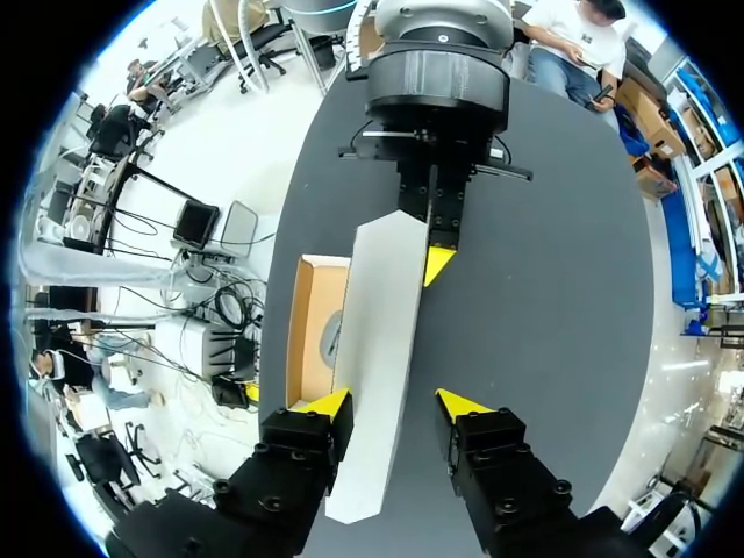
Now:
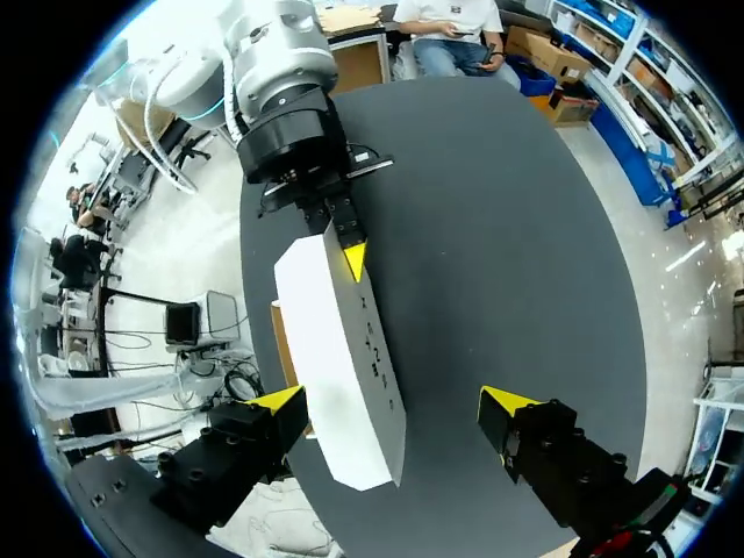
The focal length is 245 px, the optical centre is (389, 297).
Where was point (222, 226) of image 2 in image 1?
[274, 142]
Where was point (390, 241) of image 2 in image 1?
[459, 242]
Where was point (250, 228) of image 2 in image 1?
[312, 159]
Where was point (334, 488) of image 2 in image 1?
hidden
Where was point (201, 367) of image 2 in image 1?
[198, 273]
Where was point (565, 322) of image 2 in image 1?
[575, 395]
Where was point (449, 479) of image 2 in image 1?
[407, 492]
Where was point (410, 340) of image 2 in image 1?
[437, 352]
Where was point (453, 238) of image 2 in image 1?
[521, 270]
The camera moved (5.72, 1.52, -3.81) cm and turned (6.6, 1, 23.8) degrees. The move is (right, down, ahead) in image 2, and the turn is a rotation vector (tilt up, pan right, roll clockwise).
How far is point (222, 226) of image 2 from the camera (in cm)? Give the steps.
Match in image 1: (274, 142)
Lens distortion: too large to triangulate
Estimated depth ≈ 128.5 cm
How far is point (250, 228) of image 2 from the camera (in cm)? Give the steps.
Match in image 1: (312, 159)
Lens distortion: too large to triangulate
Estimated depth ≈ 38.7 cm
